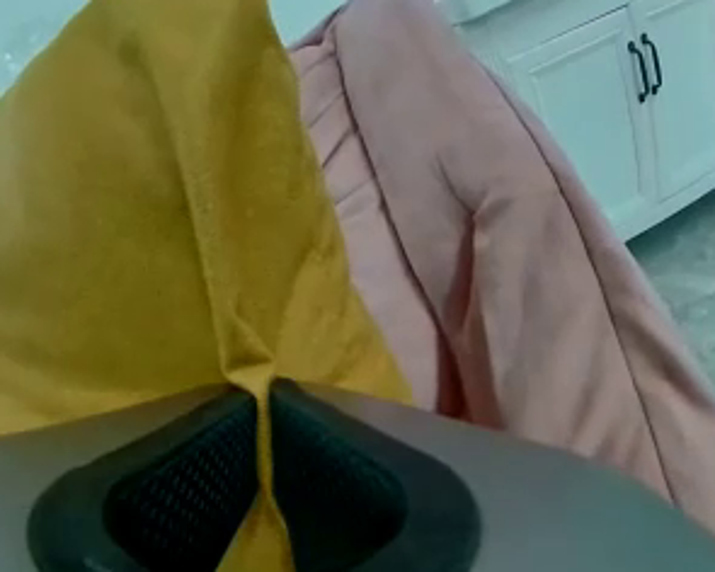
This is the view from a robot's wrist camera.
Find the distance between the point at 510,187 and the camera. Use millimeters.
It's about 289 mm away.
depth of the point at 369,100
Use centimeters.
It's roughly 39.0 cm from the lens.
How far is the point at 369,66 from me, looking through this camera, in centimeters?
About 37.5 cm from the camera.
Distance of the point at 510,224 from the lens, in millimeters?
The depth is 289 mm.
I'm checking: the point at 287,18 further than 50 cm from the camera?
yes
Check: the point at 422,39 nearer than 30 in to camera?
yes
